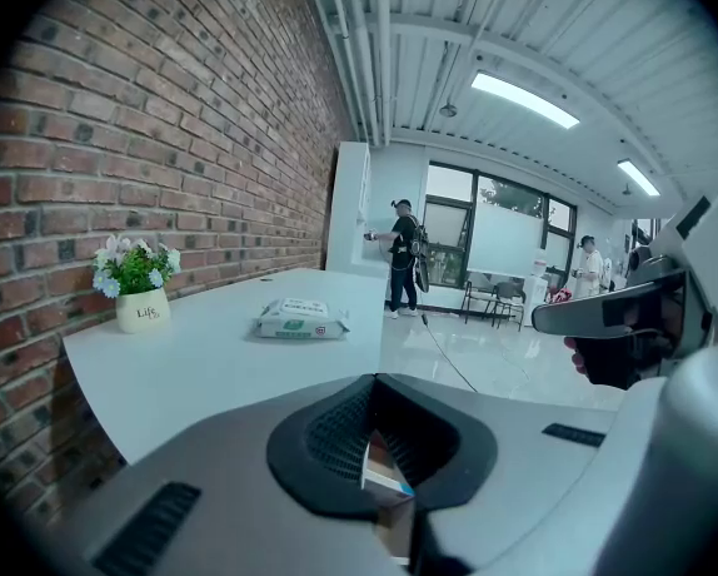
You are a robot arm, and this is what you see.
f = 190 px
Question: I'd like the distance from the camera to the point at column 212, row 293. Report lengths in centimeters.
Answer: Approximately 53.4 cm

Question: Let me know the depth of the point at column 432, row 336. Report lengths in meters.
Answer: Approximately 2.051 m

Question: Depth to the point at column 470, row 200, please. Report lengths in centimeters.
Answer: Approximately 271.6 cm

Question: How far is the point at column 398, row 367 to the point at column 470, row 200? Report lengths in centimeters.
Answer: Approximately 291.9 cm

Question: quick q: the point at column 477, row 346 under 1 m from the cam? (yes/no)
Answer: No

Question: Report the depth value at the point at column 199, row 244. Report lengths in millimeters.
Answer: Approximately 505 mm

